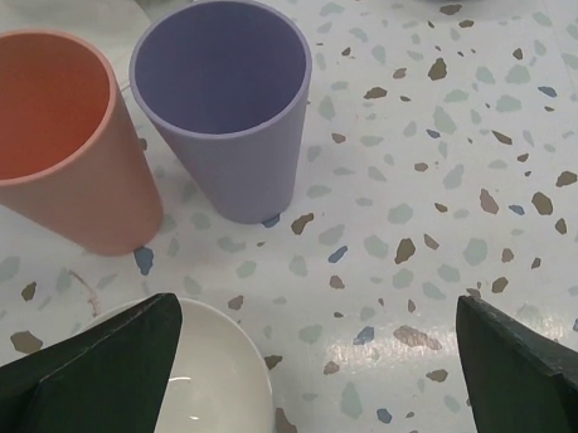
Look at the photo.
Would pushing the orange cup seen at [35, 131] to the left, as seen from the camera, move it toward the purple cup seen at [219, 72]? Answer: no
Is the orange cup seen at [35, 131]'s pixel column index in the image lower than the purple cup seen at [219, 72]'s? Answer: yes
